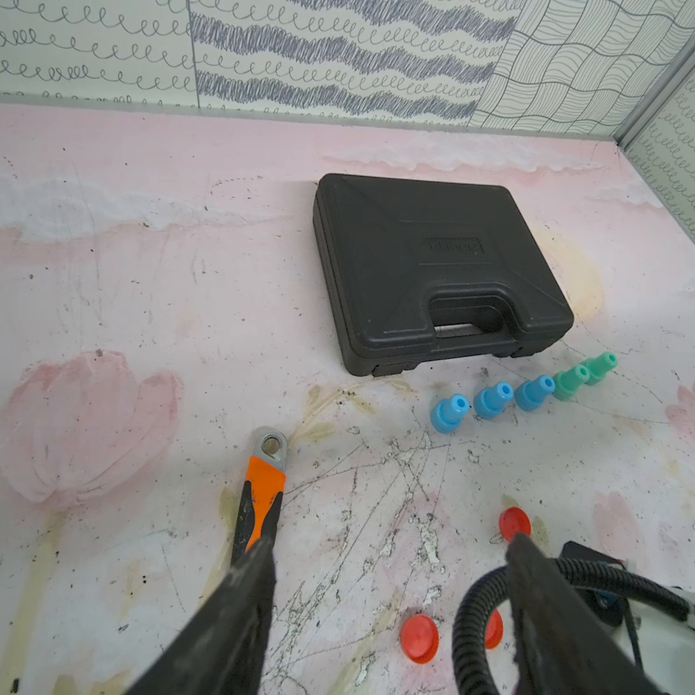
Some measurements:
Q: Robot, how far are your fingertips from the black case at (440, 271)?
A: Approximately 28.9 cm.
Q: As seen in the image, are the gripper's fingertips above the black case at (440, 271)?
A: No.
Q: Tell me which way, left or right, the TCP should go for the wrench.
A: Left.
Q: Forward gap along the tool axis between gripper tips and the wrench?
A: Approximately 14.3 cm.
